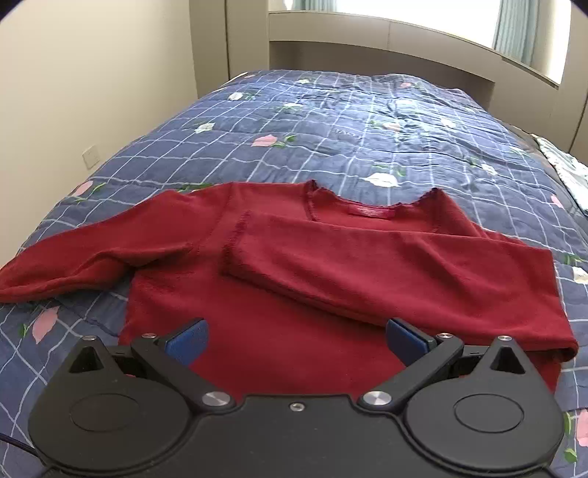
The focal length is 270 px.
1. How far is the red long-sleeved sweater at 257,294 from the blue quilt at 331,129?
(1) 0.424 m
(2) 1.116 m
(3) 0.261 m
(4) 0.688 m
1
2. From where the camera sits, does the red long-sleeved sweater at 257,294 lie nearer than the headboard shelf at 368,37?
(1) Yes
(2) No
1
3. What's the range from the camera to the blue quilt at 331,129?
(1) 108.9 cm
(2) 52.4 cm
2
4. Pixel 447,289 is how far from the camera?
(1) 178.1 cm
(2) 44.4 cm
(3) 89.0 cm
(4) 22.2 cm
4
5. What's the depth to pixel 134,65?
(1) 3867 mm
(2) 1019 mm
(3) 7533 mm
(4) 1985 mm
2
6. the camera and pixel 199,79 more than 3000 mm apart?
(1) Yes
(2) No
2
